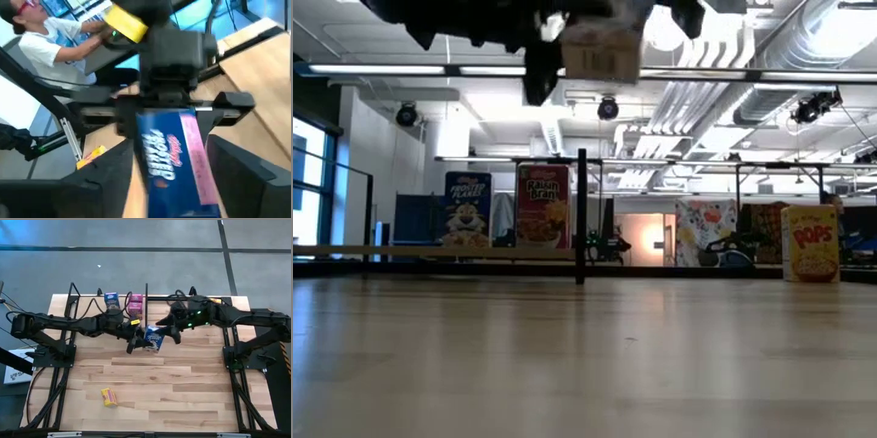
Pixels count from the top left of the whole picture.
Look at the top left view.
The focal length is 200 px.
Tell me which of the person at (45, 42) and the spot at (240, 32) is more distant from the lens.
person at (45, 42)

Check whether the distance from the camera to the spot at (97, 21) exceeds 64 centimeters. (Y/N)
Y.

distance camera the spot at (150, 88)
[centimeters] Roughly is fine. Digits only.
20

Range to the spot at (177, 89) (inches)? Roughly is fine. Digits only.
8

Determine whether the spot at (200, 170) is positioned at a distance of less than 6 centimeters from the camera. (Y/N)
N.

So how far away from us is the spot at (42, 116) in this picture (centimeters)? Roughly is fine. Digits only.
313

